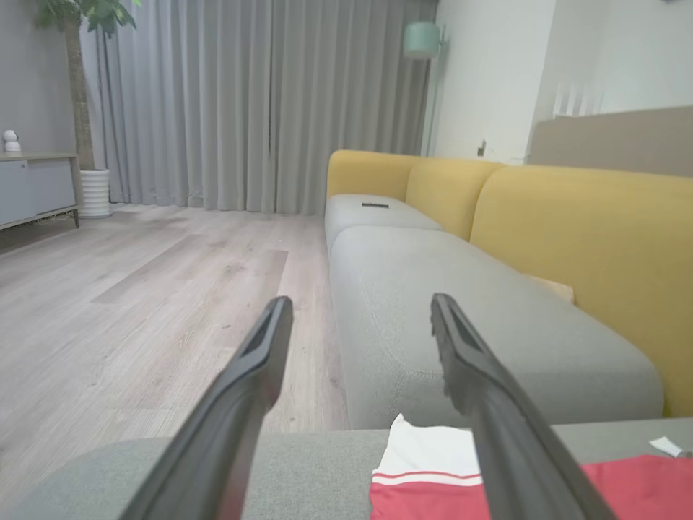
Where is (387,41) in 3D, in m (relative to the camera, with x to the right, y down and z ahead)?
(0.377, -2.015, 3.297)

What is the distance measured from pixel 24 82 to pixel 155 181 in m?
1.237

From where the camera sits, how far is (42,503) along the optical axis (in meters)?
0.281

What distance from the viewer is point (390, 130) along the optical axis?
11.529 ft

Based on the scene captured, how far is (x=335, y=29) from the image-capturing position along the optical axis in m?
3.234

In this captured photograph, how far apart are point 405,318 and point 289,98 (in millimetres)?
3183

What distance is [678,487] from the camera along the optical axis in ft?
0.980

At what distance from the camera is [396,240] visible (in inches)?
49.63

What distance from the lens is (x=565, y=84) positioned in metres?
1.653

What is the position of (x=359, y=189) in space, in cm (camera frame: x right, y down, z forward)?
(10.2, -55.6, 282.6)

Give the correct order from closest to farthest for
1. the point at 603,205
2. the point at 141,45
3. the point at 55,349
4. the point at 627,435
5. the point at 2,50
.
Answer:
the point at 627,435
the point at 603,205
the point at 55,349
the point at 2,50
the point at 141,45

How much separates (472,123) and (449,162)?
0.543 meters

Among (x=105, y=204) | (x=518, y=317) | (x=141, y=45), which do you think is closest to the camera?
(x=518, y=317)

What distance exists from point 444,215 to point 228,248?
1340 mm

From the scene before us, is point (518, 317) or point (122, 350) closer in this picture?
point (518, 317)

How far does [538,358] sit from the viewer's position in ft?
1.959

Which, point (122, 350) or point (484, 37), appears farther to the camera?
point (484, 37)

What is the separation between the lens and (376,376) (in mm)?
611

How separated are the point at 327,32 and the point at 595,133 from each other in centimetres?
271.9

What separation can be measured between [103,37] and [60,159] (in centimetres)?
157.9

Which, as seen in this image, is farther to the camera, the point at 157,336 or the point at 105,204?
the point at 105,204

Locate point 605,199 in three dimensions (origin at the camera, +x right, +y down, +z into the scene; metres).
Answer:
(0.666, -0.156, 0.880)

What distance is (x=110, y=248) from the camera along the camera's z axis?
2.103m
